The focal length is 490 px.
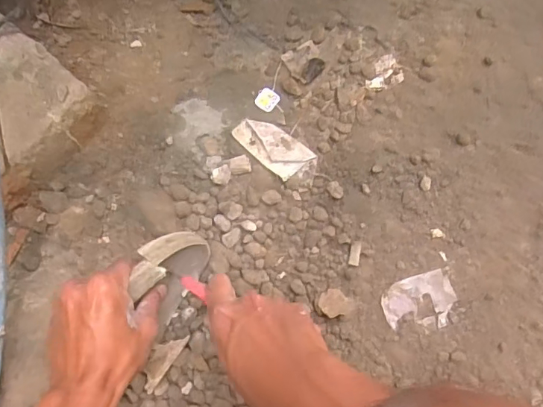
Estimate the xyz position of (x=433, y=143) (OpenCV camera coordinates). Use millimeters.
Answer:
(191, -71, 578)

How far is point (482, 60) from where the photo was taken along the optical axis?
0.607 metres

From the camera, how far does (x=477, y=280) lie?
53.7 centimetres

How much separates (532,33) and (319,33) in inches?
10.63

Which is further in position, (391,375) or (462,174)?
(462,174)

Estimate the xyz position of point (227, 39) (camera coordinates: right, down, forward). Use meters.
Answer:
(-0.054, -0.203, 0.604)

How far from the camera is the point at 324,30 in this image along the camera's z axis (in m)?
0.606

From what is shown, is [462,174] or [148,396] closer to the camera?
[148,396]

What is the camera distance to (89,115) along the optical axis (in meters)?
0.512

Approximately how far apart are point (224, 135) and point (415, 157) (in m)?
0.224

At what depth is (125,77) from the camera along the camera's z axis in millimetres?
557

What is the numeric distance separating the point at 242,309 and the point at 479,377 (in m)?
0.279

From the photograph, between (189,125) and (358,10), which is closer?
(189,125)

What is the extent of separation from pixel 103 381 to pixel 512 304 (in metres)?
0.421

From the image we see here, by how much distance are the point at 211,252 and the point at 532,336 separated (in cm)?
35.6

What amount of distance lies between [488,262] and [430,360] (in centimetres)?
12.6

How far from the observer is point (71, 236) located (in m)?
0.523

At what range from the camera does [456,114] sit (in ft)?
1.931

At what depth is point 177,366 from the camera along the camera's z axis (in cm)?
50.6

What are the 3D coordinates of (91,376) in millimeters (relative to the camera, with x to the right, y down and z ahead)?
(-140, 135, 381)

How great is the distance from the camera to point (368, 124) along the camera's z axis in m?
0.579
